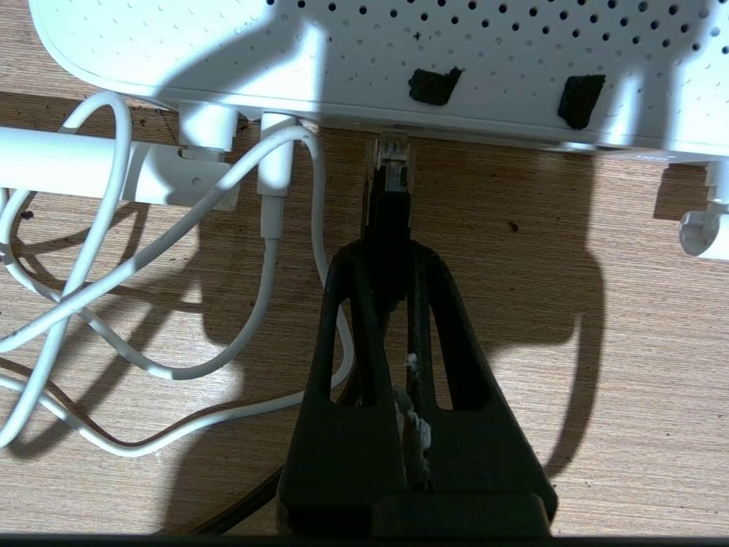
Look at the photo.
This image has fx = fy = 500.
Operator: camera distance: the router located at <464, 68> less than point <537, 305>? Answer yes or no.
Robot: Yes
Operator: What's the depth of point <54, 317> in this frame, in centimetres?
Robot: 10.2
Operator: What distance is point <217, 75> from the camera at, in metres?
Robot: 0.107
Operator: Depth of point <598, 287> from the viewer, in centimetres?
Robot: 14.3
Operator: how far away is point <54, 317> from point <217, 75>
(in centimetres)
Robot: 6.3
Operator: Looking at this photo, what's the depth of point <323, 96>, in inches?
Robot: 4.3
